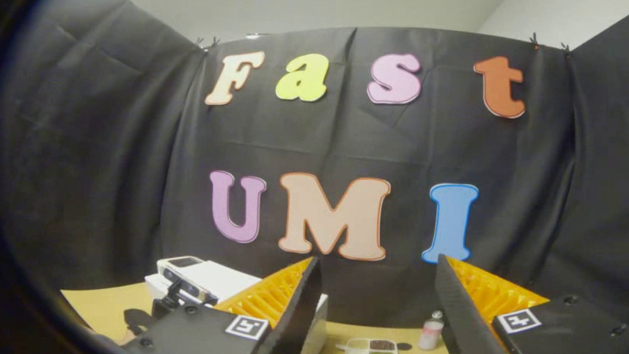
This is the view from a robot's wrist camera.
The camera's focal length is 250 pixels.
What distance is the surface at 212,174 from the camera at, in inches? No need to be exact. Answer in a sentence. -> The z-distance from the camera to the surface at 212,174 is 38 inches.
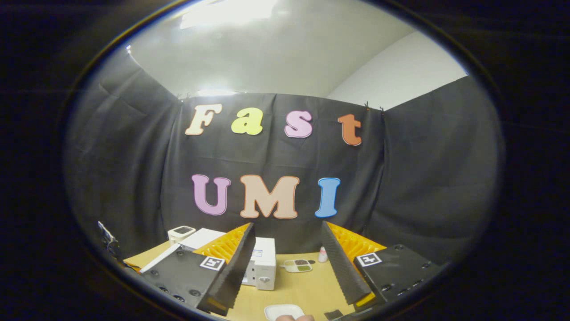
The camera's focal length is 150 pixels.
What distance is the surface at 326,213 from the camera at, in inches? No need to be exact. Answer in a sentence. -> The z-distance from the camera to the surface at 326,213 is 35 inches.
